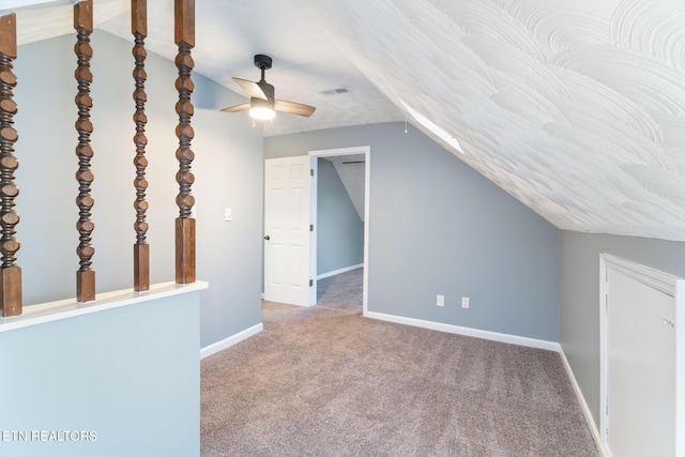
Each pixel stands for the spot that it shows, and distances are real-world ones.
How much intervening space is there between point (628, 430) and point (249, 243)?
10.0ft

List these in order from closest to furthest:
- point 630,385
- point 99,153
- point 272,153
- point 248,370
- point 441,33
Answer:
point 441,33
point 630,385
point 99,153
point 248,370
point 272,153

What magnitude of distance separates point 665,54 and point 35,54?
2629 millimetres

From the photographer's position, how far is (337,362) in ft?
9.32

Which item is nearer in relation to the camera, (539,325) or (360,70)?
(360,70)

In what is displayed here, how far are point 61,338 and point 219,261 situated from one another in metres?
1.93

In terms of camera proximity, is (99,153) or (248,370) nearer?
(99,153)

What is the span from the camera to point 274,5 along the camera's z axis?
1.87m

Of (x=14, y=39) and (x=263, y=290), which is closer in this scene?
(x=14, y=39)

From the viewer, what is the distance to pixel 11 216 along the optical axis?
1.06 meters

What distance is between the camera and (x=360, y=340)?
131 inches

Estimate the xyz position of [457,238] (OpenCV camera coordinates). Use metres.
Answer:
(1.27, 0.11, 3.59)

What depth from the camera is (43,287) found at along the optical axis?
6.13 ft

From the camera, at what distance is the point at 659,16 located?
1.21 ft

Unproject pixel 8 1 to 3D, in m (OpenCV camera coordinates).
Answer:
(-1.04, -0.70, 1.01)

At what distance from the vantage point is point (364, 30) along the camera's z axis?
1266 mm

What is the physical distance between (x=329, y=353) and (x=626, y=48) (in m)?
2.98

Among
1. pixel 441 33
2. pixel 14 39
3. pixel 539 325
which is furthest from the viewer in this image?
pixel 539 325

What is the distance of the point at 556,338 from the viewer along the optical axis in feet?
10.4

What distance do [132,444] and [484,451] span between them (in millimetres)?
1736

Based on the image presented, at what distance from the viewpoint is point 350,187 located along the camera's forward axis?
22.8 feet

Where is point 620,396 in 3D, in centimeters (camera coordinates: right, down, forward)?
(129, 78, 152)

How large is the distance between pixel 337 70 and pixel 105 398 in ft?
8.37
